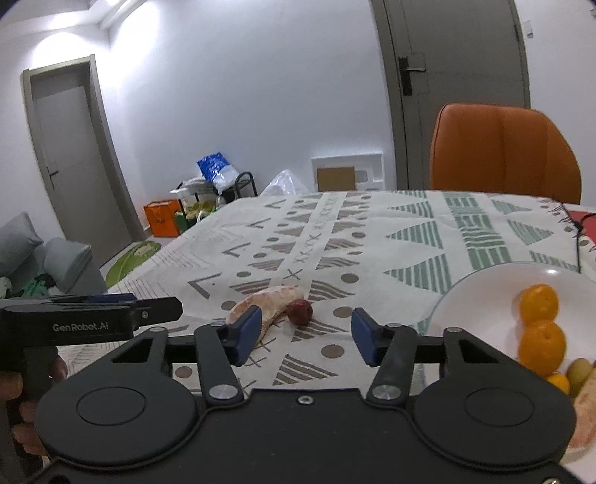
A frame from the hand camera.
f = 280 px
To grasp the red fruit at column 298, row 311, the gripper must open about 1 in.
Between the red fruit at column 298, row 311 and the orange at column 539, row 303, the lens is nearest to the orange.
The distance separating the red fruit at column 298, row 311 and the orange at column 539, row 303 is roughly 8 in.
